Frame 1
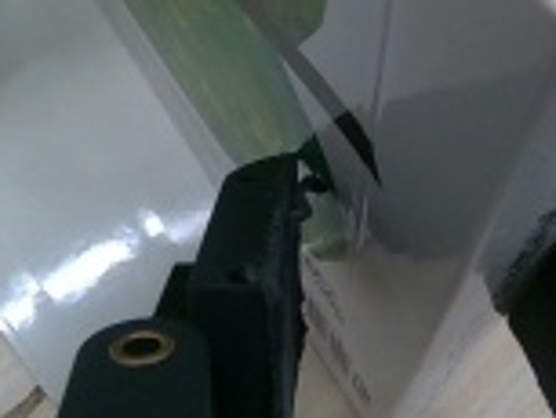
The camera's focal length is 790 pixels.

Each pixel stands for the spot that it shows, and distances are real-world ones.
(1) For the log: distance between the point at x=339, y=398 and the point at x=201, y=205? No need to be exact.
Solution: roughly 5cm
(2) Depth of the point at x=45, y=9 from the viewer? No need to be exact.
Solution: roughly 20cm
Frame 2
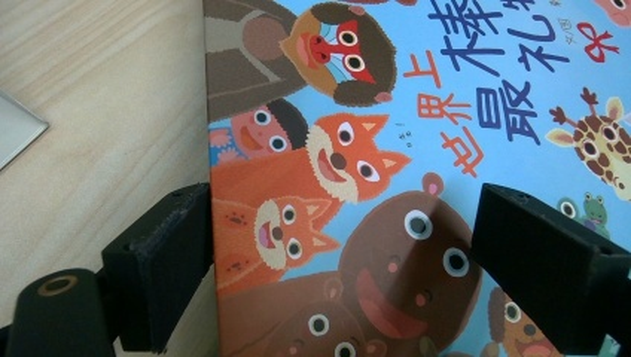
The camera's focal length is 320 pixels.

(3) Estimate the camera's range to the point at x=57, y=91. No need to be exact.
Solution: roughly 12cm
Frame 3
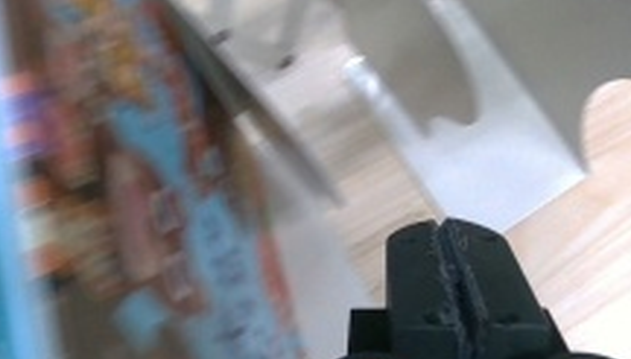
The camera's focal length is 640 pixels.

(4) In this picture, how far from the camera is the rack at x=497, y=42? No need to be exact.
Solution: roughly 37cm
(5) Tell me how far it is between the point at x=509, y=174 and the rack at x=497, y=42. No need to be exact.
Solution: roughly 8cm
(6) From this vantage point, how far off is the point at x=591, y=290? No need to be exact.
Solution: roughly 33cm
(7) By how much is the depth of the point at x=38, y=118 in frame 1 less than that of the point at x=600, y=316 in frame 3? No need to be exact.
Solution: 14cm
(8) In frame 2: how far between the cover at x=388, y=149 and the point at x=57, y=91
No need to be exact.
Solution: roughly 13cm
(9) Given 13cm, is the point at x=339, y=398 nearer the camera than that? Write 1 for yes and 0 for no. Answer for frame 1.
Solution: 0
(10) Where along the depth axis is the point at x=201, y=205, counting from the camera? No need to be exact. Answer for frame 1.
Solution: roughly 18cm
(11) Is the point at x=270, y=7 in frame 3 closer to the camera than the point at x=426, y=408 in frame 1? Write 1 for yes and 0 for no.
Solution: 0
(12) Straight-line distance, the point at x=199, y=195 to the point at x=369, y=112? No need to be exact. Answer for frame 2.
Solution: roughly 5cm
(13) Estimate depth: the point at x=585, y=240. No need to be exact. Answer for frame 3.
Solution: roughly 34cm
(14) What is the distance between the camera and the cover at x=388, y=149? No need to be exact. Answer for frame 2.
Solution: roughly 10cm
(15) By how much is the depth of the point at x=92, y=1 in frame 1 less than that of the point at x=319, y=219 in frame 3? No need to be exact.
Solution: 16cm
